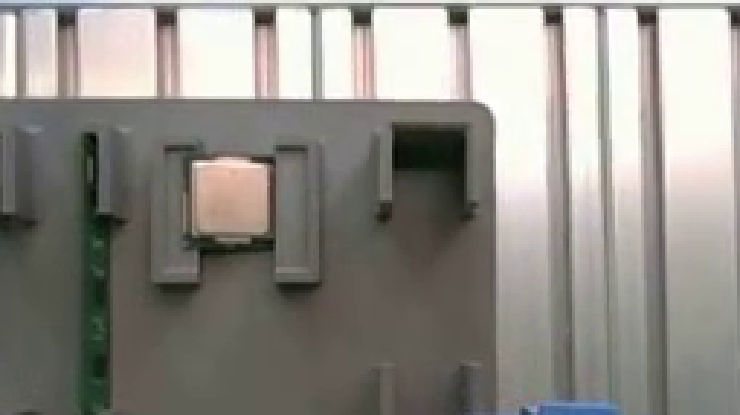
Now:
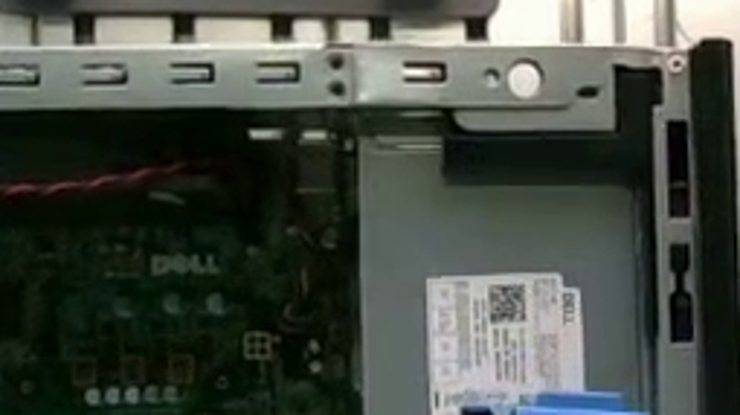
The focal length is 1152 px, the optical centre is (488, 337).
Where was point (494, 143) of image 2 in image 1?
out of view
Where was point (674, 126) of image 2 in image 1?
out of view
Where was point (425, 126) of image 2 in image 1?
out of view
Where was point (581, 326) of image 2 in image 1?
out of view
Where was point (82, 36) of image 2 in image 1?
out of view
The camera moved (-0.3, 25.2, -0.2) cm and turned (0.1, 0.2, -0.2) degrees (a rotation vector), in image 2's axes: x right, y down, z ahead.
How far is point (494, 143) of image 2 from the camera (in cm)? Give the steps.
Same point in image 1: out of view, so can't triangulate
Estimated depth ~ 30.8 cm
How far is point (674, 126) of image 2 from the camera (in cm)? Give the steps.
Same point in image 1: out of view, so can't triangulate
Estimated depth ~ 31.0 cm
